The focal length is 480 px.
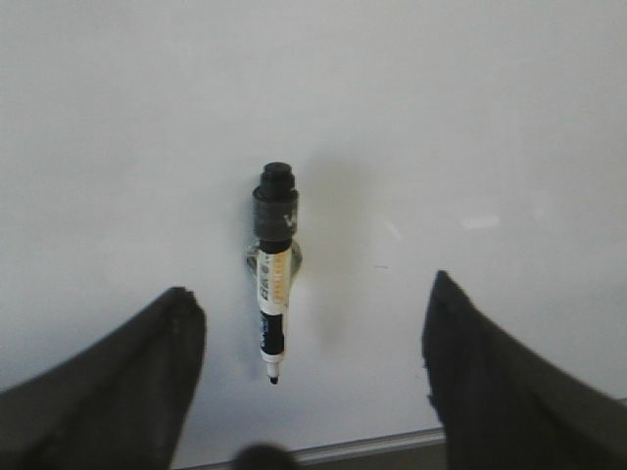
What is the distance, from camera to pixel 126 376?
0.263 ft

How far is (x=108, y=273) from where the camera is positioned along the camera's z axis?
0.845 feet

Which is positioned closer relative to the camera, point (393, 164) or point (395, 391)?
point (393, 164)

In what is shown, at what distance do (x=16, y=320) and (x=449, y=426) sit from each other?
256mm

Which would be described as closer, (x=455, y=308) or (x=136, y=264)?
(x=455, y=308)

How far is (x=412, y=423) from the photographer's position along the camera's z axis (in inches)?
13.52

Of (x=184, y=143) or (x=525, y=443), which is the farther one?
(x=184, y=143)

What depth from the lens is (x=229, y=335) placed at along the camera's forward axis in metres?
0.287

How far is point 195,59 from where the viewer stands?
0.206 metres

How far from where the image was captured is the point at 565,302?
29.3 cm

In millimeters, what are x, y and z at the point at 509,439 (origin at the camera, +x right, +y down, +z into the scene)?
(31, 36, 77)

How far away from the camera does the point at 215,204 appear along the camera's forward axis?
0.241 meters

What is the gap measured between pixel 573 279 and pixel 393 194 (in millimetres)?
127

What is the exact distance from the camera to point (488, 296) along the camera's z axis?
28.7cm

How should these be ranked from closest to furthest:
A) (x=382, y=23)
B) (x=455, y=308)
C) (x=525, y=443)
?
(x=525, y=443)
(x=455, y=308)
(x=382, y=23)

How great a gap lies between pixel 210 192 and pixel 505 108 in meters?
0.147

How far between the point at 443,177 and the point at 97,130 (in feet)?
0.545

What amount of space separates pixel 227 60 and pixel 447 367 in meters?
0.157

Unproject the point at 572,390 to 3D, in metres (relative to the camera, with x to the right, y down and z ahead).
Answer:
(0.040, 0.027, 0.074)

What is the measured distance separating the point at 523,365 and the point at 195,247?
19.8 centimetres

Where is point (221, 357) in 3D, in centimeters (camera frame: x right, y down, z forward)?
(-5.7, 8.9, 29.6)

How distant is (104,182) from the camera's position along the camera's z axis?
0.231 meters

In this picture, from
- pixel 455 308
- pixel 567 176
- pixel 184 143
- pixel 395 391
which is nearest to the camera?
pixel 455 308
